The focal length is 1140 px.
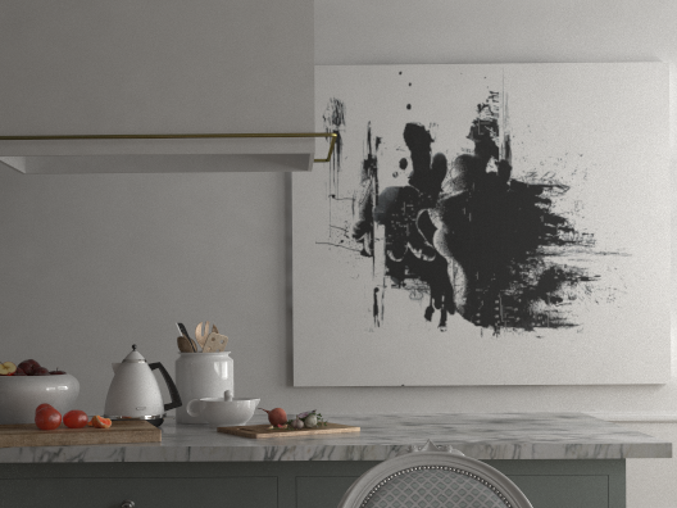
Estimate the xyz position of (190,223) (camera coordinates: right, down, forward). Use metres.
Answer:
(-0.61, -0.12, 4.70)

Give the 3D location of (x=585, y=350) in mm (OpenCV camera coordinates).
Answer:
(1009, 399, 4705)

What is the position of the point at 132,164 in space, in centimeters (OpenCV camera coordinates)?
(-64, -27, 351)

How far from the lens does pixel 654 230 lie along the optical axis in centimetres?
474

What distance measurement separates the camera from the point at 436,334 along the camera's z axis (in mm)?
4678

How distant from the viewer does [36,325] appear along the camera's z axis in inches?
183

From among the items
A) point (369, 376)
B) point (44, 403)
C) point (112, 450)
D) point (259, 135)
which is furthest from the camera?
point (369, 376)

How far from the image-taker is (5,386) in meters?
3.00

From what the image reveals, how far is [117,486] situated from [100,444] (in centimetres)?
12

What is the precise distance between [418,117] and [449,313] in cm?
81

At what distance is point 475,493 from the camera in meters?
1.82

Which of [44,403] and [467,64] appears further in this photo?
[467,64]

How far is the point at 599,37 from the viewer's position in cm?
482

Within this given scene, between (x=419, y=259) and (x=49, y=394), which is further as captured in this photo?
(x=419, y=259)

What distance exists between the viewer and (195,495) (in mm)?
2806

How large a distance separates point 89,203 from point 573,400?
2.17 meters

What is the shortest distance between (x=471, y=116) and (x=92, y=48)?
201 centimetres

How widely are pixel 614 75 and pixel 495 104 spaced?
0.50 m

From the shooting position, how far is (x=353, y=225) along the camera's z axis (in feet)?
15.4

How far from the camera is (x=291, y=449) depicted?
273 cm

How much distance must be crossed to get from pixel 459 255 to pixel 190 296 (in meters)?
1.12

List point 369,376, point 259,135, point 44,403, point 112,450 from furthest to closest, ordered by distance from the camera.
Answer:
point 369,376, point 259,135, point 44,403, point 112,450
